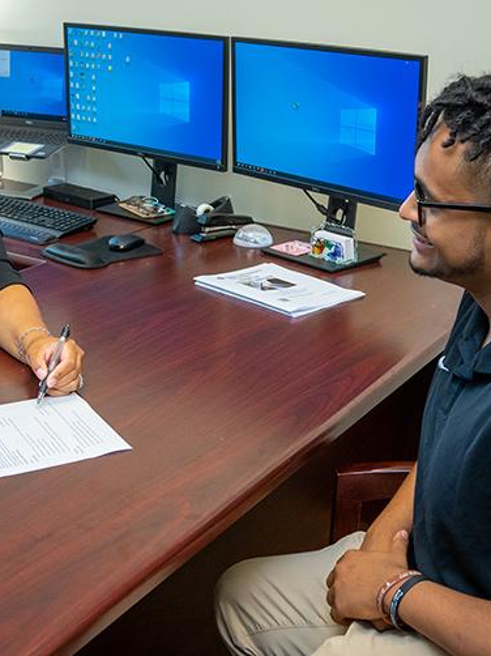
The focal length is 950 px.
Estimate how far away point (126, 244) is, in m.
2.297
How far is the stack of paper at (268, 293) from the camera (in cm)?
203.3
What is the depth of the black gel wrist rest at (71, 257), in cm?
222.7
